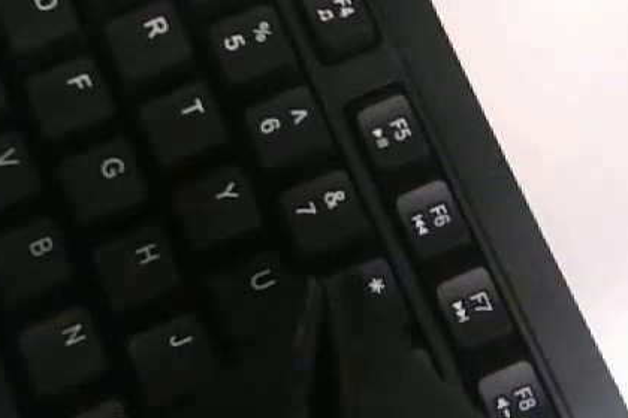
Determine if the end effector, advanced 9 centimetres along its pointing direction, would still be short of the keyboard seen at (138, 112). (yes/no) no
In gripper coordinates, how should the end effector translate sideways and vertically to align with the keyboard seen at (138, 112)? left 3.7 centimetres; up 3.0 centimetres
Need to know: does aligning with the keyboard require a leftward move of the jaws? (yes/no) yes
